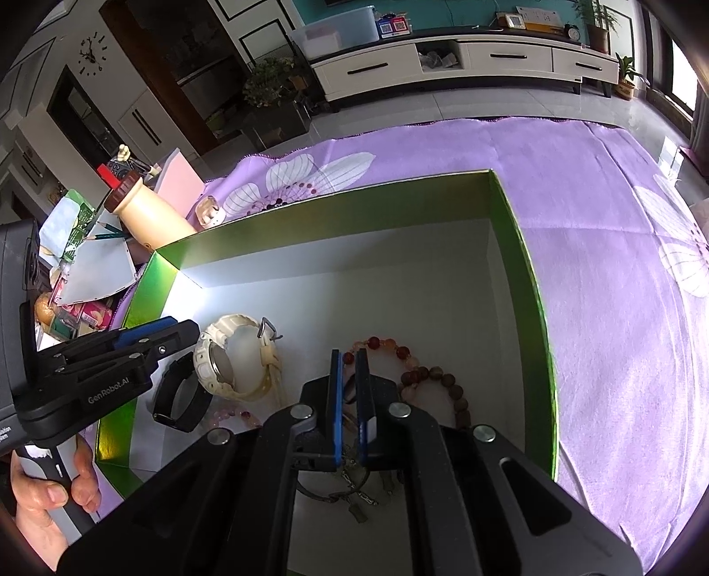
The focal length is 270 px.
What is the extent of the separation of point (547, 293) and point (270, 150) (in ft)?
5.551

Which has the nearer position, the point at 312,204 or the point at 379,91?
the point at 312,204

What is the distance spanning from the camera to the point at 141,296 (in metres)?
0.189

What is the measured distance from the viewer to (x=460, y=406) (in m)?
0.127

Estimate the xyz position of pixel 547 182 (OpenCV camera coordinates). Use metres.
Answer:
(0.179, -0.096, 0.187)

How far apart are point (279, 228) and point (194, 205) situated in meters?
0.323

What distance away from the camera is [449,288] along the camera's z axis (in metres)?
0.169

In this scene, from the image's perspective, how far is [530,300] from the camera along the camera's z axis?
0.085 metres

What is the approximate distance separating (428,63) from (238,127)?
1.802m

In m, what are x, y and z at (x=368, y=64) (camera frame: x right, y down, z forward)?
(0.103, -1.246, 1.135)

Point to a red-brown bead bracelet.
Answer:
(426, 377)

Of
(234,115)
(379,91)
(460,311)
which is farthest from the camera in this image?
(234,115)

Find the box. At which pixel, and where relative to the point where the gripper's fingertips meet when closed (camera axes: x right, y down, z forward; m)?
[532, 284], offset (0.063, -0.038, -0.048)

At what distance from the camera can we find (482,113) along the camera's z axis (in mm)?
1019

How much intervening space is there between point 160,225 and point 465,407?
0.363m

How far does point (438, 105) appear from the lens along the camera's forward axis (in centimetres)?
115.6

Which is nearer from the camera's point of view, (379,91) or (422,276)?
(422,276)

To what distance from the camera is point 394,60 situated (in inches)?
43.27

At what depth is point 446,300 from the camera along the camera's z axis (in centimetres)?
16.6
